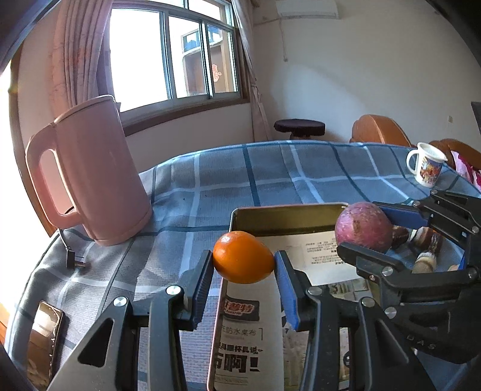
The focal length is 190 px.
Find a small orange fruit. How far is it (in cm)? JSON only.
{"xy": [243, 257], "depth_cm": 10.5}
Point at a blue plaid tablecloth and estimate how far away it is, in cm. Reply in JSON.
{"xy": [271, 171], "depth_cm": 35.4}
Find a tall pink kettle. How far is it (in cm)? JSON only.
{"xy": [96, 174], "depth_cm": 20.5}
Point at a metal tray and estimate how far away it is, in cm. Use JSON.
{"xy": [286, 215], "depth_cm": 22.4}
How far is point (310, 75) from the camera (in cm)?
184.8
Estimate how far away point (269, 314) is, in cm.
15.1
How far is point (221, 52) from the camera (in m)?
1.600
